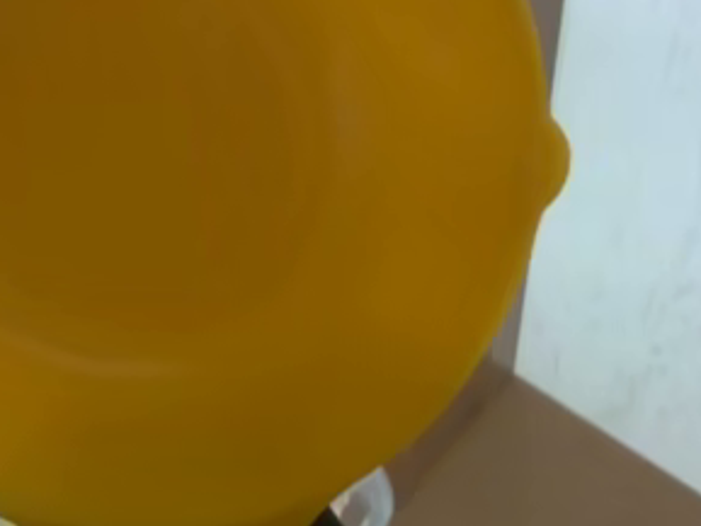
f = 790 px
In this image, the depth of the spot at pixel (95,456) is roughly 66 millimeters.
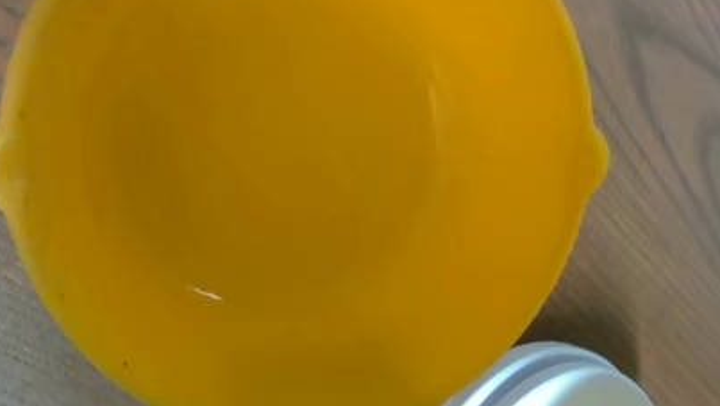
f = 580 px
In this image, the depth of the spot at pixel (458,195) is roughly 90 millimeters.
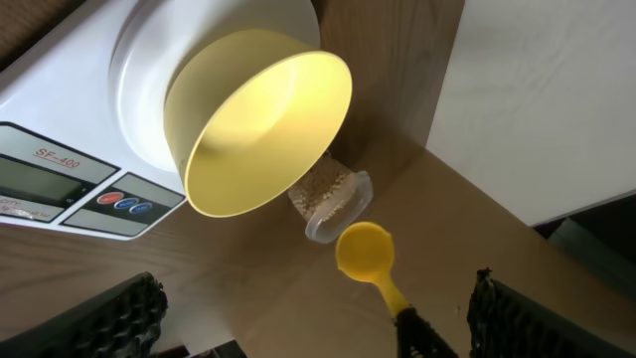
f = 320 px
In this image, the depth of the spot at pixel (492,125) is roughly 634 millimeters.
